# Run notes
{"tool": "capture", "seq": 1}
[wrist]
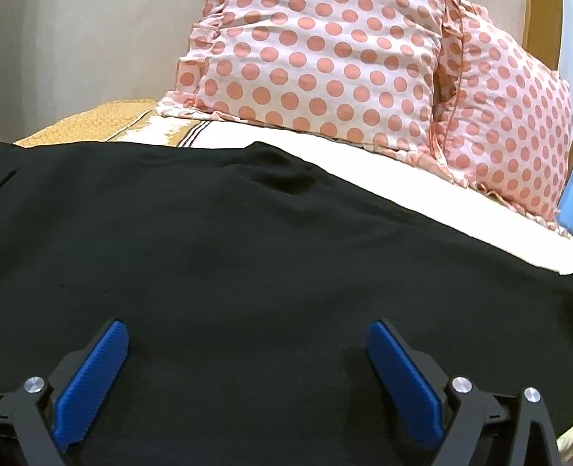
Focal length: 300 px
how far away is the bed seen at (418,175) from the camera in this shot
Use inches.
approximately 16.6 inches
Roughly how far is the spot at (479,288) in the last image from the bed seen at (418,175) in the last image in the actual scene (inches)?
approximately 11.2 inches
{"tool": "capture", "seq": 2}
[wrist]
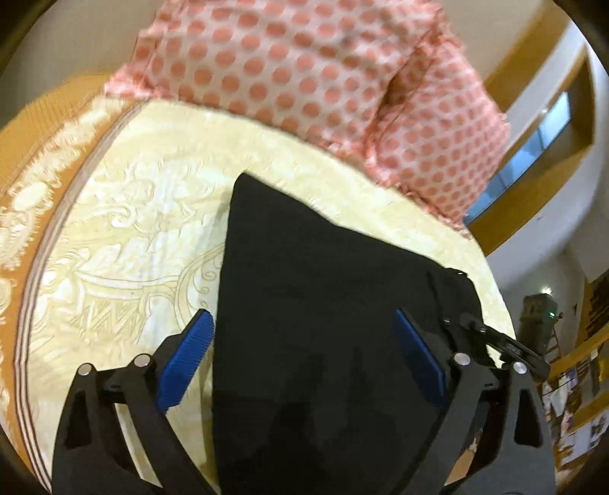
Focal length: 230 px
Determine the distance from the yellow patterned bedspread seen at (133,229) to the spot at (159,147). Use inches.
approximately 4.3 inches
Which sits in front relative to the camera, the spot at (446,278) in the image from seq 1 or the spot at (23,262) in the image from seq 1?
the spot at (23,262) in the image from seq 1
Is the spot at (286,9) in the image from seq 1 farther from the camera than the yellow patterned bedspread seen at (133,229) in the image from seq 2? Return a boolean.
true
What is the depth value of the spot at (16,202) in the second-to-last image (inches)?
approximately 5.0 inches
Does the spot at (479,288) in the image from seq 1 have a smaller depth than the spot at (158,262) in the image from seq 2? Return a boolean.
false
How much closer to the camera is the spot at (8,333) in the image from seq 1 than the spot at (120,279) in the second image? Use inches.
1.5 inches
